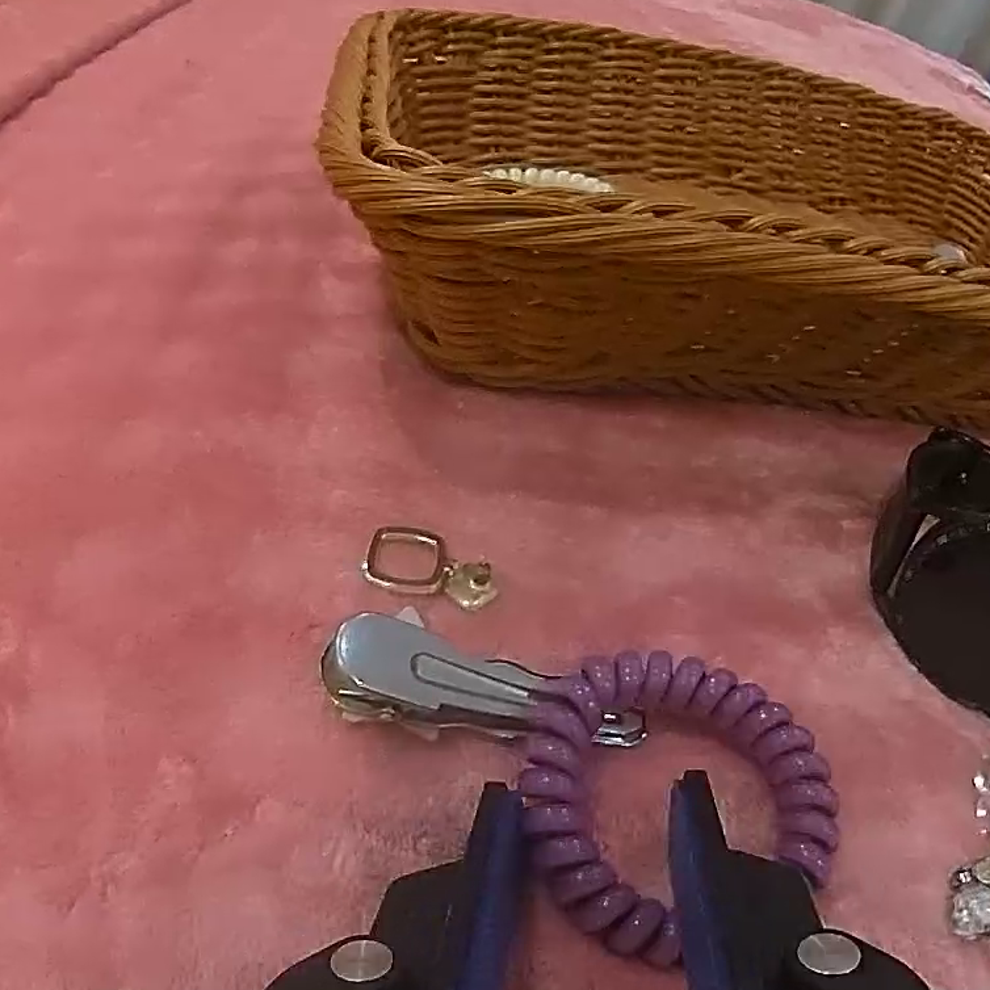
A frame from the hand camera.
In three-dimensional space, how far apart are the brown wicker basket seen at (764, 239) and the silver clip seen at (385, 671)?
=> 0.103 meters.
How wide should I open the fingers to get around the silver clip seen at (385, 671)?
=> 0.014 meters.
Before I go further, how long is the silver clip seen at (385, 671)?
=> 0.036 meters.
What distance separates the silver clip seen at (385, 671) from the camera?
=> 0.122 meters.
